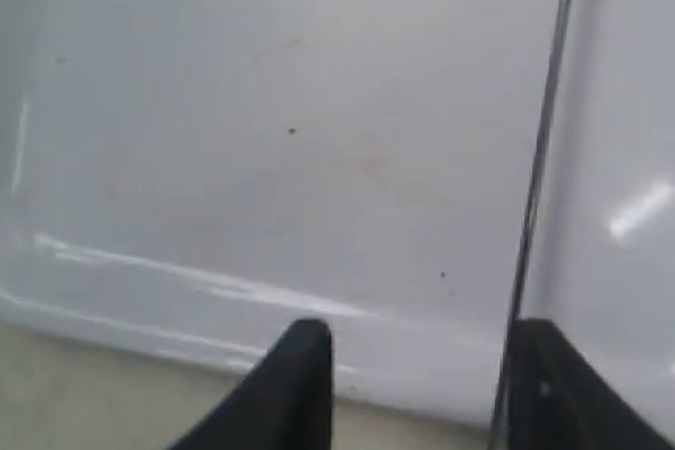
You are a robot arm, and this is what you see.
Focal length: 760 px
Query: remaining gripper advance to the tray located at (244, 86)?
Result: Roughly 7.4 centimetres ahead of the tips.
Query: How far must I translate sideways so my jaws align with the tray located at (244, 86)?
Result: It comes to 4.1 centimetres left.
